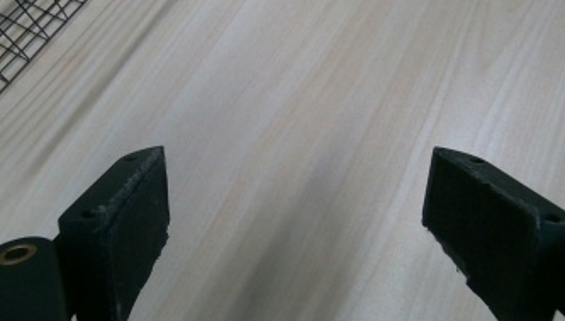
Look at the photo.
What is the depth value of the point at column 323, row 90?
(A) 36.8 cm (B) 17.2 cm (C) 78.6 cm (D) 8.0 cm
B
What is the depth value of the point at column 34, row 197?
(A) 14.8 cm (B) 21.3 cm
A
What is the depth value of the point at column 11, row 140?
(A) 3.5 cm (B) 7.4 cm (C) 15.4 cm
C
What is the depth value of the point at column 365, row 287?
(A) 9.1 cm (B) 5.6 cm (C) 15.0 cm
C
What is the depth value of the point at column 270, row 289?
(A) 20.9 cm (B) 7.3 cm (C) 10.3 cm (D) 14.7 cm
D
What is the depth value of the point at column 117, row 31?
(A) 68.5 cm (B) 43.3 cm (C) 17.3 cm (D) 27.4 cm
C
